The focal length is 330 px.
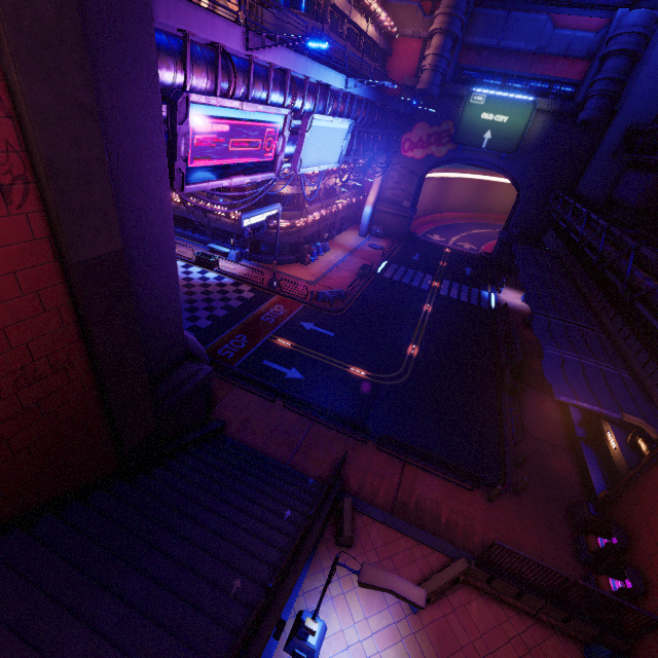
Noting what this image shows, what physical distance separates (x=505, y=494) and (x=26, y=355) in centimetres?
1880

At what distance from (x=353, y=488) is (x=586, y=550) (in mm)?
9769

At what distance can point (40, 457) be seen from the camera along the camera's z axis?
7.93 meters

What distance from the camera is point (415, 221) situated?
5500cm

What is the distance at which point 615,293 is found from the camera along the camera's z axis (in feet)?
66.9

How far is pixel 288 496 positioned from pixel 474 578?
24.5 feet

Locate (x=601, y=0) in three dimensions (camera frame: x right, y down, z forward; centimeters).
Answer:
(3091, -3719, 3725)

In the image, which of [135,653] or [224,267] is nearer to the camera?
[135,653]

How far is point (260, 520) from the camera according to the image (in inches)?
439

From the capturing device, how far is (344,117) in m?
22.9

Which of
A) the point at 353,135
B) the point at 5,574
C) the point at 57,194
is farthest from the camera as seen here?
the point at 353,135

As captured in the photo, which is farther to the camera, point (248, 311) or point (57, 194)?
point (248, 311)

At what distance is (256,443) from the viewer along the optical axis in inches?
626

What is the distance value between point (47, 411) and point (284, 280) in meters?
24.4

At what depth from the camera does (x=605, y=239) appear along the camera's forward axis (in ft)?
76.5

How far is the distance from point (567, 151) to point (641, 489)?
3814cm

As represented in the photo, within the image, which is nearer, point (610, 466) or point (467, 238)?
point (610, 466)

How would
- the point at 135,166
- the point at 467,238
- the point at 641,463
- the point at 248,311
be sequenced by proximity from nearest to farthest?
the point at 135,166
the point at 641,463
the point at 248,311
the point at 467,238

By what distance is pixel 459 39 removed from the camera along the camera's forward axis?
34.8 m

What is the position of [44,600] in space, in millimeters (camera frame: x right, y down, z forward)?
(-5610, 5366, 6492)

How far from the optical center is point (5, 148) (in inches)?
215

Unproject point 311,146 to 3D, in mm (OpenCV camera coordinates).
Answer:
(-1048, -10634, 19172)

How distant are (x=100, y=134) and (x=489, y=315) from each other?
33.1 m
